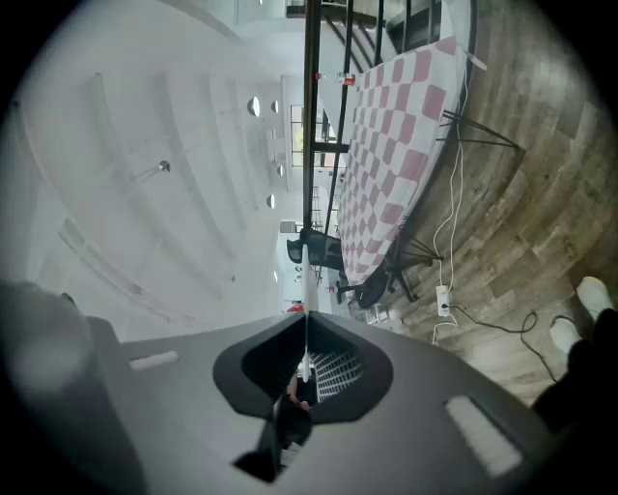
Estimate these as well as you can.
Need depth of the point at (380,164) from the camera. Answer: I'd estimate 0.49 metres.
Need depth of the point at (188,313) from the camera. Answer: I'd estimate 2.65 metres.
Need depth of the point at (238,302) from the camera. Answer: I'd estimate 4.40 metres.
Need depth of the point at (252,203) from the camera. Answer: I'd estimate 5.94 metres.
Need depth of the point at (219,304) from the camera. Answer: I'd estimate 3.95 metres.
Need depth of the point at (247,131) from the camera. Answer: I'd estimate 4.19 metres.
